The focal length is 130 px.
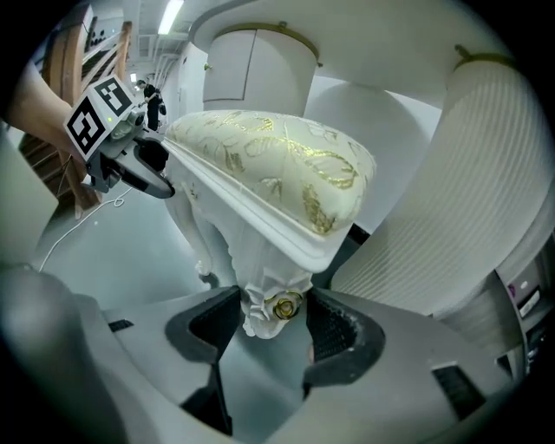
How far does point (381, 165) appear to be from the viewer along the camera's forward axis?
1.514 ft

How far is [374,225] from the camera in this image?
1.815ft

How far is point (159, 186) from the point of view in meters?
0.15

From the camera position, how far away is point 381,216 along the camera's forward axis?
20.53 inches

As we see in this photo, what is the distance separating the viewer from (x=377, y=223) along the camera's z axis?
0.54 m

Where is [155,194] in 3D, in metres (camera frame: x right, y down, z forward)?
(-0.190, -0.044, 0.160)

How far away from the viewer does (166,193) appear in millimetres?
166

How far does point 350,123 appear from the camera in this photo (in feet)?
1.57

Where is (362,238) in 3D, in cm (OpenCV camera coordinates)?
(42.7, 8.2, 58.5)

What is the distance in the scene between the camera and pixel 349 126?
0.49 meters

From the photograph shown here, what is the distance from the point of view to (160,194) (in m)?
0.16
